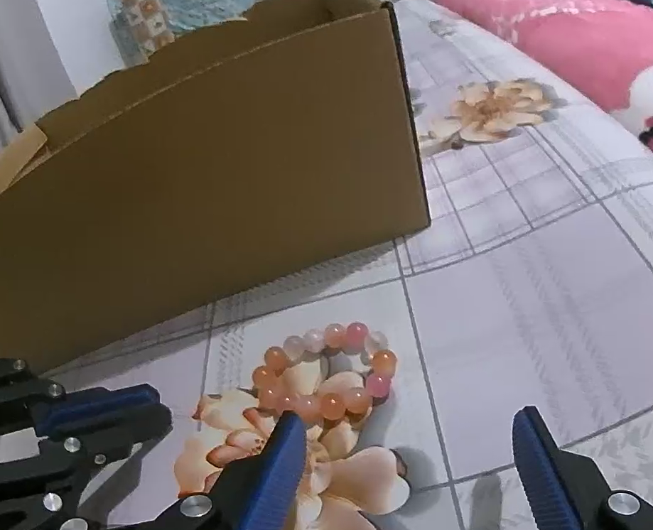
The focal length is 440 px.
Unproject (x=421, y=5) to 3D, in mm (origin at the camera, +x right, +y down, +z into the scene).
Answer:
(122, -401, 574)

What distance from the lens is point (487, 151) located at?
23.8 cm

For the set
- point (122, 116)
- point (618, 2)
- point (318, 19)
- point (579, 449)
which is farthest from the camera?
point (618, 2)

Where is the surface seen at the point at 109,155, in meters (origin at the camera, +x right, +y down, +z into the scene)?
(-0.091, -0.046, 0.161)

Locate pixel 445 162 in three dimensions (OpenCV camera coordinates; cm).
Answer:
(6.9, -6.3, 25.1)

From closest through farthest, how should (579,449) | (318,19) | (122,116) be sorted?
(579,449) < (122,116) < (318,19)

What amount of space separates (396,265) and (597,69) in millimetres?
232

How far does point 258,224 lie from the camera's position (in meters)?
0.20

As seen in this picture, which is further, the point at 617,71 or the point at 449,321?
the point at 617,71

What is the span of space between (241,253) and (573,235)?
153mm

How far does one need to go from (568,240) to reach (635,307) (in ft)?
0.15

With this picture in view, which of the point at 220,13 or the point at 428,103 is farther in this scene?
the point at 220,13

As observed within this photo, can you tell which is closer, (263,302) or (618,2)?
(263,302)

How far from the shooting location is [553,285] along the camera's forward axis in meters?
0.16

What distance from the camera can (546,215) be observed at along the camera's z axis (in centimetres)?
18.3

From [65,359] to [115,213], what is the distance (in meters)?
0.12

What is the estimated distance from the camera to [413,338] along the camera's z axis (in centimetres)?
17.2

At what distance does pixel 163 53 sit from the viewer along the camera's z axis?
1.071ft

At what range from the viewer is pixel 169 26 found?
1.82m

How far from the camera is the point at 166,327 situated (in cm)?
22.9

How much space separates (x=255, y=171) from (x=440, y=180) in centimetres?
11.3

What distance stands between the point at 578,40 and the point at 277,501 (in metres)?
0.40

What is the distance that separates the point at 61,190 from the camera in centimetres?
16.5
